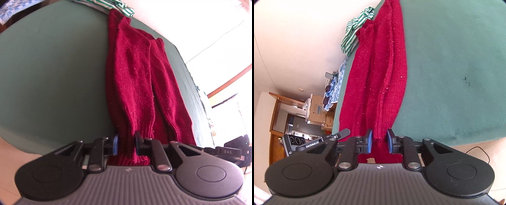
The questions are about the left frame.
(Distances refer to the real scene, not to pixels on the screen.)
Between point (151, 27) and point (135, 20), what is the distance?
16.7cm

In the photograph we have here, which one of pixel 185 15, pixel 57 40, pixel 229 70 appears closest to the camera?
pixel 57 40

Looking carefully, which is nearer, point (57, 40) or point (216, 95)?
point (57, 40)

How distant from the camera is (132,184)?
0.163 ft

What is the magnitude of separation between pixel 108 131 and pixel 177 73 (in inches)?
17.16

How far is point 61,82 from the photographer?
16.9 centimetres

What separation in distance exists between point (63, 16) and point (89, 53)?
0.655 ft

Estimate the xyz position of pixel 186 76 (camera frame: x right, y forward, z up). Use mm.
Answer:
(294, 553, 150)

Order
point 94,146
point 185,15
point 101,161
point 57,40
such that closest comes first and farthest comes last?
point 101,161, point 94,146, point 57,40, point 185,15

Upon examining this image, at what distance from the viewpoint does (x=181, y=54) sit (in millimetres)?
879

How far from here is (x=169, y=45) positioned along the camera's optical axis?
2.306ft

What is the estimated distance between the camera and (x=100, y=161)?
66mm

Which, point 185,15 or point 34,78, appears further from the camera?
point 185,15

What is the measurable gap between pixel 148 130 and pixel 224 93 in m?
1.586

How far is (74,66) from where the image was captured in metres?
0.196

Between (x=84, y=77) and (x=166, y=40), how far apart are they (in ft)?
2.541

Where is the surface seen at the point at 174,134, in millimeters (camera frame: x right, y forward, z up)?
(93, 233, -59)

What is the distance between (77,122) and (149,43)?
329mm

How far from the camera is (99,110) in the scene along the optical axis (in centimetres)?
18.8

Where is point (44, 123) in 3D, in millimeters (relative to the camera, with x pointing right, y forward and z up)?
(-114, 128, -24)

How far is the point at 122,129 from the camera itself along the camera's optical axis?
6.04 inches

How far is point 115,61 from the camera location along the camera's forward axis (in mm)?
218
